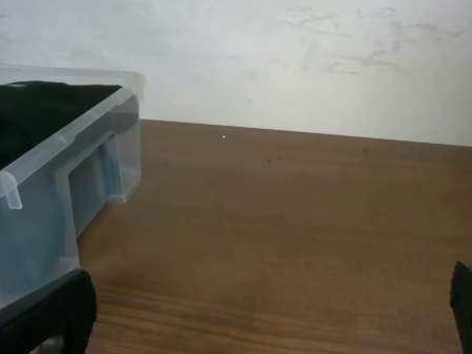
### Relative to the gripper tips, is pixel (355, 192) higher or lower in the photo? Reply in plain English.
In the photo, pixel (355, 192) appears higher than the gripper tips.

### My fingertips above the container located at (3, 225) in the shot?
No.

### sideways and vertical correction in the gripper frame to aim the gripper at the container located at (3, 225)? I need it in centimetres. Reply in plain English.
Aligning the claw with the container located at (3, 225) in the gripper frame takes 17.5 centimeters to the left and 6.5 centimeters down.

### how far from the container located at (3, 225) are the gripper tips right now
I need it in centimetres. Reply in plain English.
The distance from the fingertips to the container located at (3, 225) is 22.2 centimeters.

